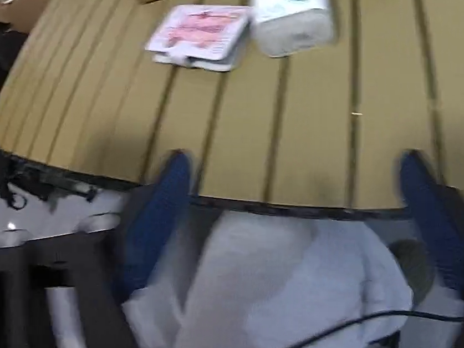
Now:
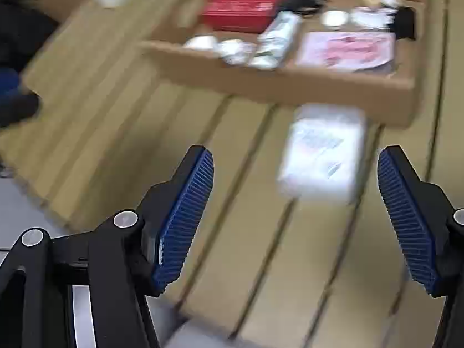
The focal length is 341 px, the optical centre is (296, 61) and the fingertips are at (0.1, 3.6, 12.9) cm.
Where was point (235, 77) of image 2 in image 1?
out of view
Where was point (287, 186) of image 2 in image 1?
[269, 38]
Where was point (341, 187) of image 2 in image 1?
[322, 17]
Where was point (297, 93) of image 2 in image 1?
out of view
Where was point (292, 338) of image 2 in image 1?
[333, 180]
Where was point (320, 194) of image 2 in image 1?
[306, 37]
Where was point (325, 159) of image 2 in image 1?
out of view
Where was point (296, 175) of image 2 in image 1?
[270, 17]
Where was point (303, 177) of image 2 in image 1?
[277, 17]
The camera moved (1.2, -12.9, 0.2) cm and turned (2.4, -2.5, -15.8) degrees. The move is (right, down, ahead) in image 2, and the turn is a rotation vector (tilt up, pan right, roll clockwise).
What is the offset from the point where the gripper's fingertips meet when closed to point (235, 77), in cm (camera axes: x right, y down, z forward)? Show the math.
Same point in image 1: out of view, so can't triangulate
Depth ~ 35.0 cm
Right of the camera = (x - centre x) * depth / focal length = (235 - 296) * 35.0 / 341 = -6.3 cm
Down from the camera = (y - centre y) * depth / focal length = (77 - 61) * 35.0 / 341 = 1.6 cm
Offset = (right, down, depth) - fingertips = (-6.3, 1.6, 35.0) - (0.1, 3.6, 12.9) = (-6.4, -2.0, 22.1) cm
Between the fingers? no
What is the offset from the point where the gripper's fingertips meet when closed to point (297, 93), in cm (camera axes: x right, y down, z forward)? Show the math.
Same point in image 1: out of view, so can't triangulate
Depth ~ 33.3 cm
Right of the camera = (x - centre x) * depth / focal length = (297 - 296) * 33.3 / 341 = 0.1 cm
Down from the camera = (y - centre y) * depth / focal length = (93 - 61) * 33.3 / 341 = 3.1 cm
Offset = (right, down, depth) - fingertips = (0.1, 3.1, 33.3) - (0.1, 3.6, 12.9) = (0.0, -0.5, 20.4) cm
Between the fingers? no
